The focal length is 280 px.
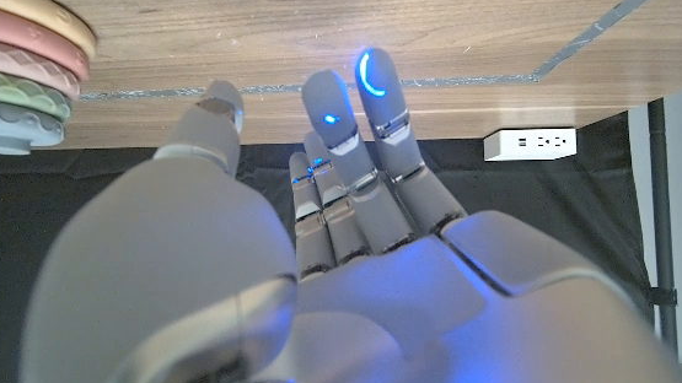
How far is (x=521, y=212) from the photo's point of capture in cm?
54.4

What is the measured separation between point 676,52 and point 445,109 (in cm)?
22.2

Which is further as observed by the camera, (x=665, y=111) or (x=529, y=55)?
(x=665, y=111)

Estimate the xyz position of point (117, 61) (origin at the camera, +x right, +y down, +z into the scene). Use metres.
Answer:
(-0.218, -0.116, 0.277)

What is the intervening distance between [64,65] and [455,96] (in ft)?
1.258

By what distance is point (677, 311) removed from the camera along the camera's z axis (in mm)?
437

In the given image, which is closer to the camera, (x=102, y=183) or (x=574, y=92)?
(x=574, y=92)

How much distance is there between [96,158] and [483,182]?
0.837m

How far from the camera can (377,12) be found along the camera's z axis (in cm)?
20.7

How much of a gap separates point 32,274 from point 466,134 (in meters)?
0.956

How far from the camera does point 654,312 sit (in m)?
0.454

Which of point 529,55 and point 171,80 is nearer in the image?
point 529,55

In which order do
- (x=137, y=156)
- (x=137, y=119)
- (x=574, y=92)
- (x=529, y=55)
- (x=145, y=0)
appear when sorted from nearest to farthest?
(x=145, y=0) < (x=529, y=55) < (x=574, y=92) < (x=137, y=119) < (x=137, y=156)

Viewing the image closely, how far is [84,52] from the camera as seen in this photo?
0.733 ft

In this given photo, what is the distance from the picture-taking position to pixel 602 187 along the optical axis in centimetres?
50.3

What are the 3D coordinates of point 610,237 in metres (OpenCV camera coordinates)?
(0.497, 0.078, 0.491)

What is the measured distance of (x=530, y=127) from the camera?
488 mm

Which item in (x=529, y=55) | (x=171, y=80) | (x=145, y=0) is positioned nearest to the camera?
(x=145, y=0)

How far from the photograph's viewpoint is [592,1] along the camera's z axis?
0.195 metres

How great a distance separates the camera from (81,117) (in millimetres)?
427

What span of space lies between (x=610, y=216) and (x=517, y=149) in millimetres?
208

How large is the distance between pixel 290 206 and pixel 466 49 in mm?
419

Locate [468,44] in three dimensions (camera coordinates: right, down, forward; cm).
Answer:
(11.6, -12.2, 24.6)
